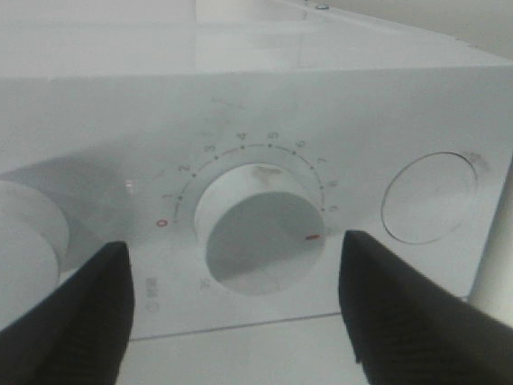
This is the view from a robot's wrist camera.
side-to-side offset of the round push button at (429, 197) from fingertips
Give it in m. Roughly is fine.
Maybe 0.07 m right.
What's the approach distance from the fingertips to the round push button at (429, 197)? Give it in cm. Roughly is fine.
Looks like 3 cm.
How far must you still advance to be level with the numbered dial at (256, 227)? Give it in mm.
That'd be 7 mm.
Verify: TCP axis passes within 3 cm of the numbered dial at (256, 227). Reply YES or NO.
YES
